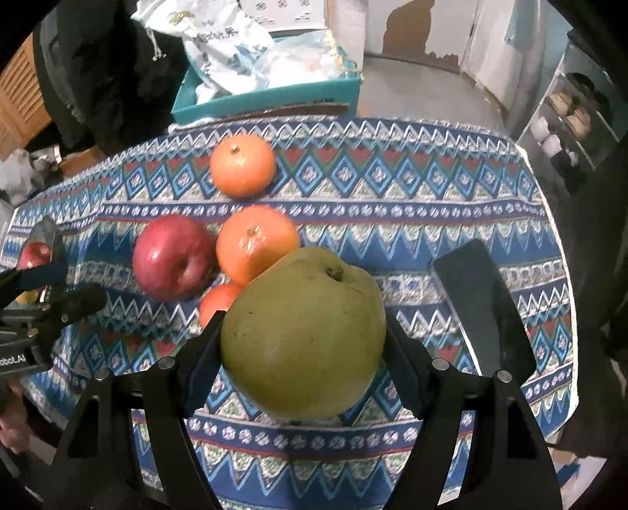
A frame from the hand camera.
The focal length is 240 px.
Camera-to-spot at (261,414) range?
158mm

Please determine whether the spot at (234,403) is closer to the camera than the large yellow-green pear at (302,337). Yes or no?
no

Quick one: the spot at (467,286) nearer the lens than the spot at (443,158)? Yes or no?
yes

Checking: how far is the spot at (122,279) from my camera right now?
199mm

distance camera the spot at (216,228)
228mm

